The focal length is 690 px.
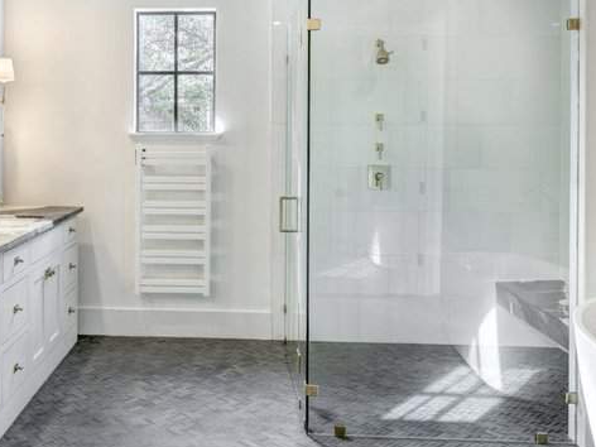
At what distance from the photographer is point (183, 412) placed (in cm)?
346

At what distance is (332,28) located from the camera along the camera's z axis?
3189 mm

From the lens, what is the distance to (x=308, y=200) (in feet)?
10.8

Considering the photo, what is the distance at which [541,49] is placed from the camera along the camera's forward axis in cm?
328

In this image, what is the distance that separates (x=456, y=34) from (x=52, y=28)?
2.71 metres

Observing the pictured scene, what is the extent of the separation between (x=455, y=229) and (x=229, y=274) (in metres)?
1.81

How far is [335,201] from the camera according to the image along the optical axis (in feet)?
10.7

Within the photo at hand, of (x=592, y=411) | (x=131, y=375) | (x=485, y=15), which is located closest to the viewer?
(x=592, y=411)

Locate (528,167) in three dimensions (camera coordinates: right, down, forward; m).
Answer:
(1.04, -0.27, 3.33)

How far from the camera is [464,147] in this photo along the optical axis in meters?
3.28

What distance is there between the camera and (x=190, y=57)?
4.57m

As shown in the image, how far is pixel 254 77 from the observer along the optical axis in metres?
4.55

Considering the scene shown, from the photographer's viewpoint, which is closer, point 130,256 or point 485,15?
point 485,15

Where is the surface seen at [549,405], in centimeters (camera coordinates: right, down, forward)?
(113, 82, 343)

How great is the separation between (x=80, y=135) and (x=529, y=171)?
110 inches

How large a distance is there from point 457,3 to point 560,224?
1.11m

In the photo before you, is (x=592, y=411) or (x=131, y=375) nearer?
(x=592, y=411)

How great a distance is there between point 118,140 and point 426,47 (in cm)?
224

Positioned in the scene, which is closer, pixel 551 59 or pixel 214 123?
pixel 551 59

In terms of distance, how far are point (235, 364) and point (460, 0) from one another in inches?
94.1

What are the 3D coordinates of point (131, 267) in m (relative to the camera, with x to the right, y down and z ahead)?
(-1.13, 0.30, 4.63)

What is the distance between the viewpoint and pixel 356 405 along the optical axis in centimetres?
334

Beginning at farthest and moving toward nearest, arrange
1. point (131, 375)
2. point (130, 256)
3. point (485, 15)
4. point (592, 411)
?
point (130, 256), point (131, 375), point (485, 15), point (592, 411)
